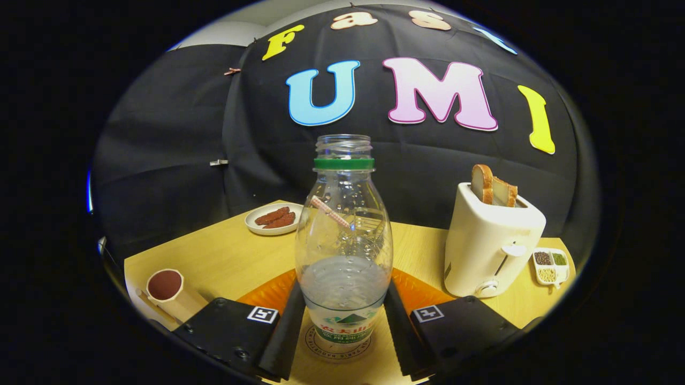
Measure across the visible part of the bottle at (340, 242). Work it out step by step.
Real span ≈ 5.6 cm
Endpoints: (296, 242), (392, 242)
Span in pixels = 392 - 296 = 96 px
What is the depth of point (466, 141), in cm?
38.4
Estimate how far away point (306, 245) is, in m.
0.09
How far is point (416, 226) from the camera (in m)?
0.50
